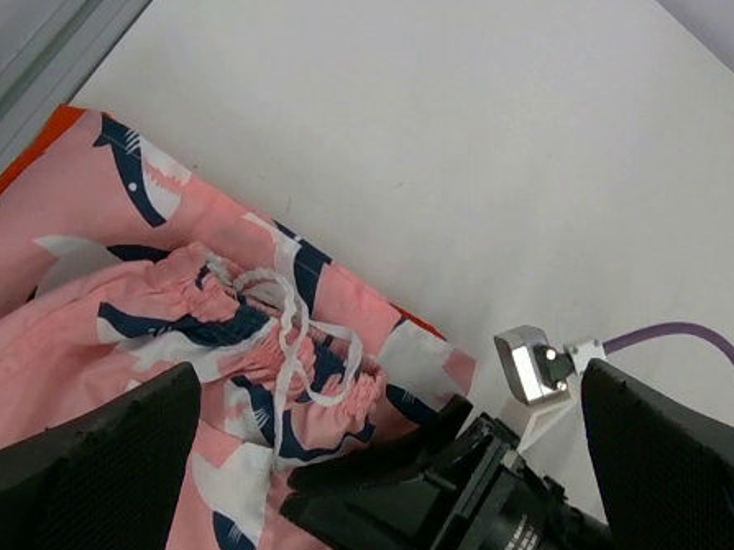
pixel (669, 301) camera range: 55.7 centimetres
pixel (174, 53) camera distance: 43.3 centimetres
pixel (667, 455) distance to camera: 9.7 centimetres
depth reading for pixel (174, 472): 12.9 centimetres
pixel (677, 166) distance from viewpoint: 58.8 centimetres
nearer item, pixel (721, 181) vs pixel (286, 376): Pixel (286, 376)
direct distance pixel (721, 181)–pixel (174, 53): 50.5 centimetres
